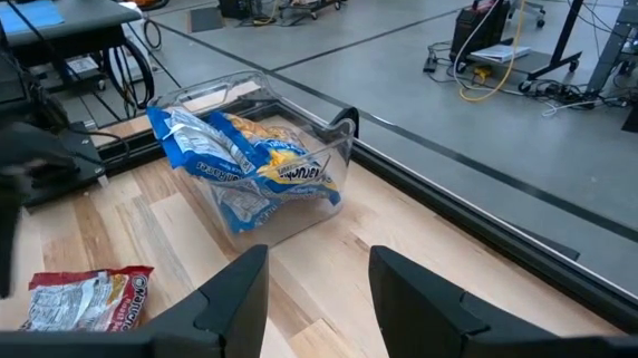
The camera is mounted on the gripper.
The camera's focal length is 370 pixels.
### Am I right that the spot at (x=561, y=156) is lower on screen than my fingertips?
no

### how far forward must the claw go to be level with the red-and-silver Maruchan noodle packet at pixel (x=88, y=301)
0.180 metres

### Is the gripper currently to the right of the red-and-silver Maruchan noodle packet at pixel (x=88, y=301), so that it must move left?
yes

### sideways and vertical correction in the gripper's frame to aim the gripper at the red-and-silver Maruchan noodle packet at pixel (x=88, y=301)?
left by 0.189 metres, down by 0.145 metres

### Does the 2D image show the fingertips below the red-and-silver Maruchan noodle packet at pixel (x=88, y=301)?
no

